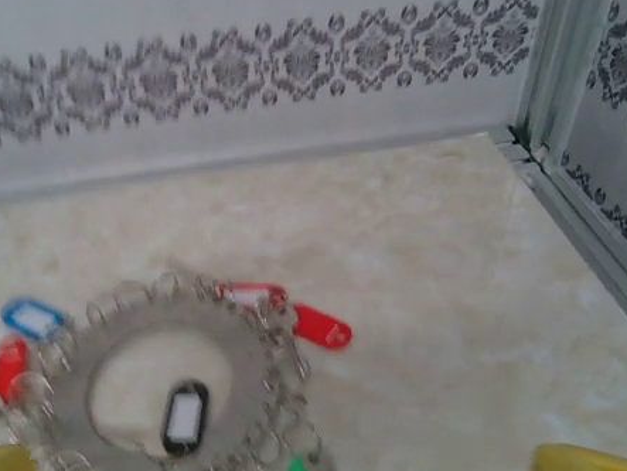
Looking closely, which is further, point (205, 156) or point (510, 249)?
point (205, 156)

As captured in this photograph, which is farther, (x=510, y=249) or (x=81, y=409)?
(x=510, y=249)

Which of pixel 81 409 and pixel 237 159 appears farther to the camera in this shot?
pixel 237 159

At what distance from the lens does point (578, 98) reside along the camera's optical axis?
0.50 metres

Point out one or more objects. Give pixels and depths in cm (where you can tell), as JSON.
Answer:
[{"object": "black tag", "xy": [184, 416], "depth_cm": 30.4}, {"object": "grey metal ring", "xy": [89, 384]}, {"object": "metal corner post", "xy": [564, 30], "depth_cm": 47.7}]

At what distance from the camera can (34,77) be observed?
43.7cm

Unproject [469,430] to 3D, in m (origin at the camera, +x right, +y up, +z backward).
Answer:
(0.083, -0.104, -0.296)

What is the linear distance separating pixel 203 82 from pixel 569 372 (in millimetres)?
347

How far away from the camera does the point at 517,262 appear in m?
0.39

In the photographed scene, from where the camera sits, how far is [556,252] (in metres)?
0.39

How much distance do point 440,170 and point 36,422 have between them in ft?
1.15

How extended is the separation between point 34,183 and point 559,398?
1.449 ft

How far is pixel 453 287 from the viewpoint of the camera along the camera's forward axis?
1.221ft

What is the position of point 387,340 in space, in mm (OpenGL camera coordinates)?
(45, -64, -342)

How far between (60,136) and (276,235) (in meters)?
0.22

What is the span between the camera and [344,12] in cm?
45.3

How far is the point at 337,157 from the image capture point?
0.49 metres

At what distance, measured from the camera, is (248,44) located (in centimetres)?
45.4
